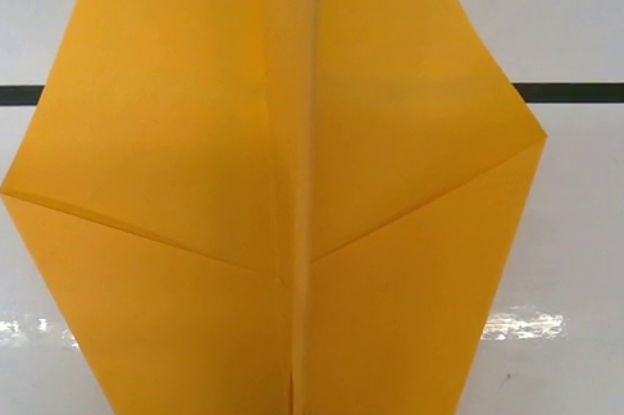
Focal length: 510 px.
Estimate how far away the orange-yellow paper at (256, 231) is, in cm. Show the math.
True size ≈ 9.1 cm
Opposite edges: (21, 231), (513, 231)
Apparent size = 513 − 21 = 492 px
Distance from the camera = focal length × true size / apparent size = 510 × 9.1 / 492 = 9.4 cm
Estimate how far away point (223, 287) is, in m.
0.093
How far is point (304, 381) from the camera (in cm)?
9.1
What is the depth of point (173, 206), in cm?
9.3
